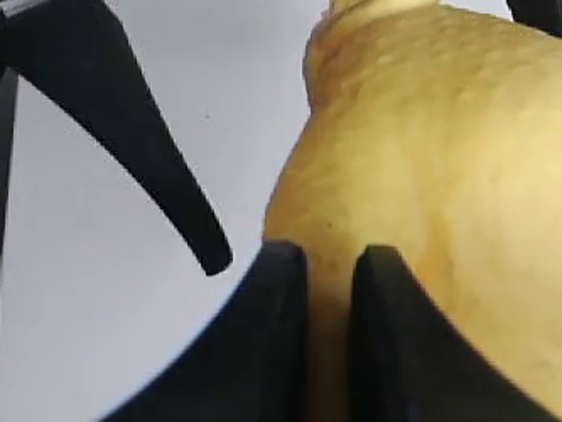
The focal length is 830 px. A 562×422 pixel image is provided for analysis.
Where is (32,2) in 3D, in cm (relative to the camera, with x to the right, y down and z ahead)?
(-5.1, -4.3, 17.2)

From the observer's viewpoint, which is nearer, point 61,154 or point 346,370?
point 346,370

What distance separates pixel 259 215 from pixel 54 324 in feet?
0.377

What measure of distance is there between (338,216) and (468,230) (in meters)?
0.022

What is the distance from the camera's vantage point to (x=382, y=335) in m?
0.091

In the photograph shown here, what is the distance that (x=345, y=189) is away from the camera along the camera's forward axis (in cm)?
13.2

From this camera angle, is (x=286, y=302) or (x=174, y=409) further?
(x=286, y=302)

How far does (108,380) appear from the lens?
16.59 inches

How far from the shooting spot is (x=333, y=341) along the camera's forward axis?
10.4cm

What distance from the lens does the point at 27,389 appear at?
42.0 centimetres

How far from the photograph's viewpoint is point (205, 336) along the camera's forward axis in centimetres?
9.2

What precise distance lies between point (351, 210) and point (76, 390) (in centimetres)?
32.1

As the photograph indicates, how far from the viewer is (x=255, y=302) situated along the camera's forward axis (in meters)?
0.097

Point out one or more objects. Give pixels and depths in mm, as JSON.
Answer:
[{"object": "yellow rubber", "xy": [505, 181], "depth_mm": 133}]

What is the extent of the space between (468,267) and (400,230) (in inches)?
0.51

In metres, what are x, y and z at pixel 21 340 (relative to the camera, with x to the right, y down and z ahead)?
(-0.127, 0.062, 0.427)

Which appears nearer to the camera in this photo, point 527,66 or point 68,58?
point 527,66

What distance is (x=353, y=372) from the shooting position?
84 millimetres
